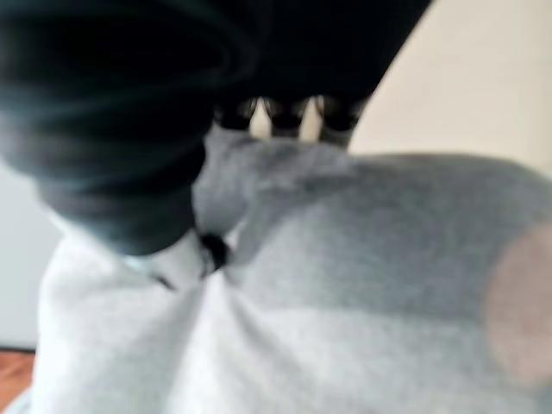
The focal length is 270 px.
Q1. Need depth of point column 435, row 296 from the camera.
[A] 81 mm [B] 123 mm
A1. [A] 81 mm

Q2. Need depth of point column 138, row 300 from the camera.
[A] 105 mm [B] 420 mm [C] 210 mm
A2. [A] 105 mm

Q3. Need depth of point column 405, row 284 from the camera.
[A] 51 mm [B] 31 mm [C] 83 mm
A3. [C] 83 mm

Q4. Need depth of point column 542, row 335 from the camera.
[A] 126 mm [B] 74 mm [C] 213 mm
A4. [B] 74 mm

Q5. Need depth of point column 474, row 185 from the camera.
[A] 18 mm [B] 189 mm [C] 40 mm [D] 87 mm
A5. [D] 87 mm

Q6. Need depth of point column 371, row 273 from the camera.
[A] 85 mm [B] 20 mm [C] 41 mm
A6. [A] 85 mm

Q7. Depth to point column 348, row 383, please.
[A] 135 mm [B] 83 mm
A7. [B] 83 mm

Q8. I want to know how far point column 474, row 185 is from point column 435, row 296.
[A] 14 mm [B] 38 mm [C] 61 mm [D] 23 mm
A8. [B] 38 mm

